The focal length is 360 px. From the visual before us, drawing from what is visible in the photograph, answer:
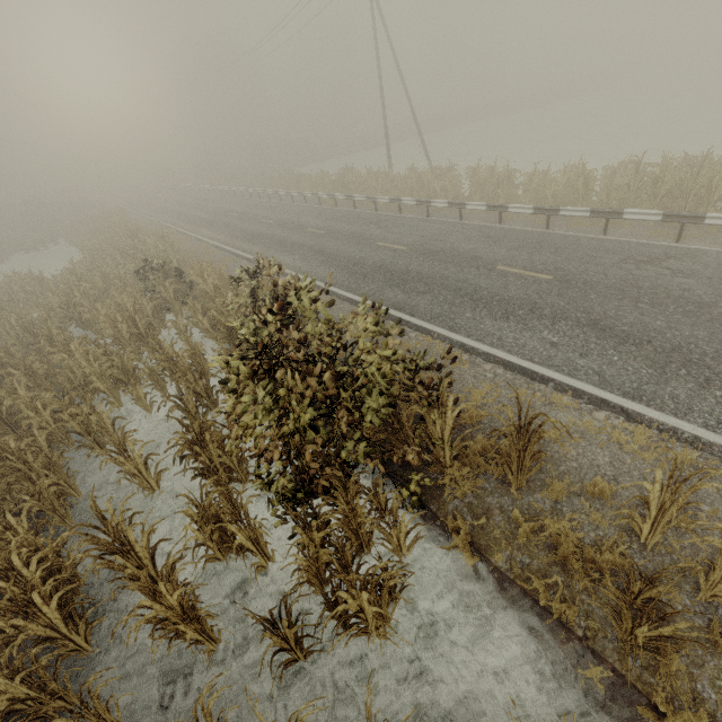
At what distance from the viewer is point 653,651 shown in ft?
13.0

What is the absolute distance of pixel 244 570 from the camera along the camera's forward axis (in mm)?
5906

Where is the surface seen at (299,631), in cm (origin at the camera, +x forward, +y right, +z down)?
(506, -86, 379)

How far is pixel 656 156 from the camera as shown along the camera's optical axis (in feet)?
69.8

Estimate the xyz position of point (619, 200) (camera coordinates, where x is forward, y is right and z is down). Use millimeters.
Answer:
(13273, 9520, -5911)

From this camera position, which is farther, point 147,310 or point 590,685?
point 147,310

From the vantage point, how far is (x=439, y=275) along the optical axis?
38.6ft

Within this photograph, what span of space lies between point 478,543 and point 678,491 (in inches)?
101

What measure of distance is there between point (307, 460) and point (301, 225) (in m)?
18.1

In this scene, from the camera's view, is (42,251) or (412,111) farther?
(42,251)

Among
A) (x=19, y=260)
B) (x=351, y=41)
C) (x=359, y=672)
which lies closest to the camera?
(x=359, y=672)

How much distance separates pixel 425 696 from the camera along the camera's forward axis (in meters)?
4.28

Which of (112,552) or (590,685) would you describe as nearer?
(590,685)

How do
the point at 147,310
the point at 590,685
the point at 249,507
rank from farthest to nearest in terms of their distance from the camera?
the point at 147,310
the point at 249,507
the point at 590,685

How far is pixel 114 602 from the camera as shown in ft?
19.1

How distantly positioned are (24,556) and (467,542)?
645cm

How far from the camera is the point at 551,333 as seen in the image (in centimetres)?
830

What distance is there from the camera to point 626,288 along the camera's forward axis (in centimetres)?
906

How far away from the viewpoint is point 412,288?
1153 cm

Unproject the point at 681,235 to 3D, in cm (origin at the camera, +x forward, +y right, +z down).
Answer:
(1125, 1000, -392)
